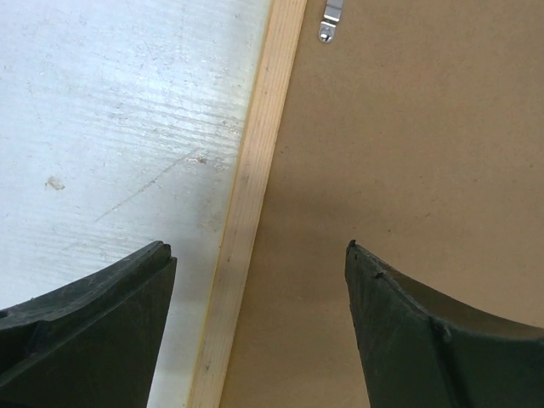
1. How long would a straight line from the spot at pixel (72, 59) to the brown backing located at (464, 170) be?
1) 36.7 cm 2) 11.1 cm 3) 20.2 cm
3) 20.2 cm
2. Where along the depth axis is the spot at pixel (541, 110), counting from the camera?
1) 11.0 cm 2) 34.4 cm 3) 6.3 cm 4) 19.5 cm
4) 19.5 cm
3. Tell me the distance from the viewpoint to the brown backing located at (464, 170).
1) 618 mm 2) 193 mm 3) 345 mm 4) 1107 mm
2) 193 mm
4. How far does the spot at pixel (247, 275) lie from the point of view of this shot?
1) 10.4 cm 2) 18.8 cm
2) 18.8 cm
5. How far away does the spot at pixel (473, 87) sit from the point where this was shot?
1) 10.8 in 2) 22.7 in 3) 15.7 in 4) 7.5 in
4) 7.5 in
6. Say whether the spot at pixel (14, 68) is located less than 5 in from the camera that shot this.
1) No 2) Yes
1) No
